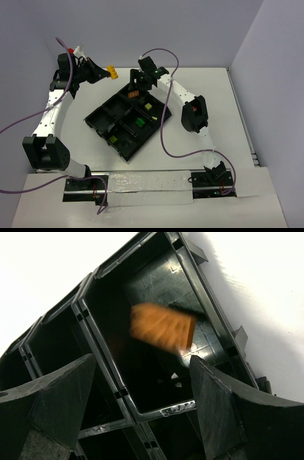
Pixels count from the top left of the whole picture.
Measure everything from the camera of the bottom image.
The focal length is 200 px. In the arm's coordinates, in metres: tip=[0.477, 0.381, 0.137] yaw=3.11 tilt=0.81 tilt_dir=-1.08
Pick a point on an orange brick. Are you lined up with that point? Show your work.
Orange brick: pixel (163, 327)
Going straight down, the gripper lands at: (175, 339)
Error right in the image ≈ -0.016 m
Error up in the image ≈ 0.011 m
Image right, in the arm's axes = (cos(yaw), sin(yaw)) = (cos(3.11), sin(3.11)) = (-1.000, 0.032)
Image up, in the arm's axes = (-sin(yaw), cos(yaw)) = (-0.032, -1.000)
Move = error right · image right + error up · image up = -0.016 · (-1.000, 0.032) + 0.011 · (-0.032, -1.000) = (0.016, -0.012) m
Goal = tip + move = (0.477, 0.381) + (0.016, -0.012) = (0.493, 0.369) m
Distance to move = √(0.016² + (-0.012)²) = 0.02000 m
Lined up (within 0.02 m)? 0.02000 ≥ 0.02, so no
